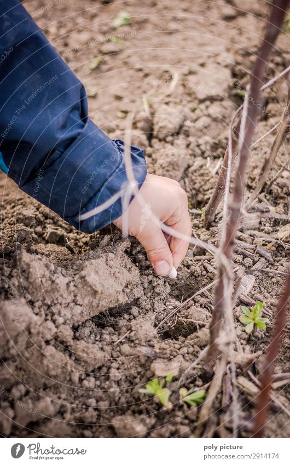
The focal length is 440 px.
- foreground pick, the dried plant stalk at (221, 179) vs the green sprout in soil at (159, 389): the green sprout in soil
- which nearer point (105, 332) or point (230, 44): point (105, 332)
- less depth (point (109, 371) vs point (212, 156)): point (109, 371)
- measured distance the dried plant stalk at (221, 179) to point (109, 371): 178 mm
- measured distance point (212, 156) to the green sprout in soil at (159, 389): 253 mm
